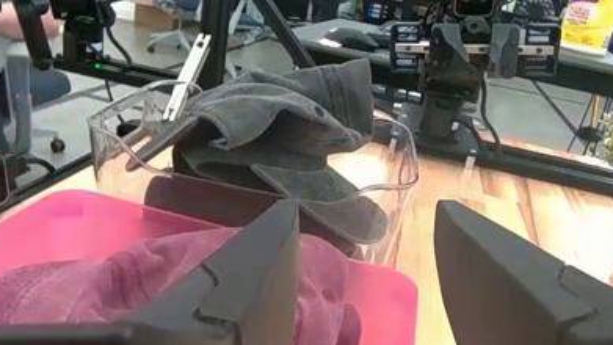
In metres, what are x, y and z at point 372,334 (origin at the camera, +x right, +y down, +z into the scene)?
(0.041, 0.099, 0.317)

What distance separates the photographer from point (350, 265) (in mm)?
320

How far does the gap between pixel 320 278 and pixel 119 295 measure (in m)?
0.11

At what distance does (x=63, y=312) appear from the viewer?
26.5 cm

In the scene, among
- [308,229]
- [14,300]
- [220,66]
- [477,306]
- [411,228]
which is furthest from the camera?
[220,66]

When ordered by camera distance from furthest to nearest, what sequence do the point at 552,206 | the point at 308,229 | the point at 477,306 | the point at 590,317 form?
the point at 552,206 > the point at 308,229 > the point at 477,306 > the point at 590,317

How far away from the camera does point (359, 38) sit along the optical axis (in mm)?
1124

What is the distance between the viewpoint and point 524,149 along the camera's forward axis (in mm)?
793

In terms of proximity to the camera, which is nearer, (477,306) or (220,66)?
(477,306)

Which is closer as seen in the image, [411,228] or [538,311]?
[538,311]

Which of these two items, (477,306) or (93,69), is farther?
(93,69)

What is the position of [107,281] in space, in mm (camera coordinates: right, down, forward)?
(-107, 58, 280)

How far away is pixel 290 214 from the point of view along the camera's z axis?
96 millimetres

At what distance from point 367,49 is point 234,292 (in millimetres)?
1102

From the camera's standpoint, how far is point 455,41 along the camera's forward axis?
526 mm

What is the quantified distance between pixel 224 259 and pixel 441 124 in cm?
70.6

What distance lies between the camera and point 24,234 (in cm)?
34.1

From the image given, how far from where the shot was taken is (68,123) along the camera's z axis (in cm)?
279.7

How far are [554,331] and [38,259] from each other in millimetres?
354

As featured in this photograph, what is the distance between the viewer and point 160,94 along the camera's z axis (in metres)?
0.75

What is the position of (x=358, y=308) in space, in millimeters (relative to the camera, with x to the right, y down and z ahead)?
(32, 83, 319)

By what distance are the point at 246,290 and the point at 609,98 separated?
1124 millimetres

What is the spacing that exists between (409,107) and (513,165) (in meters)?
0.19
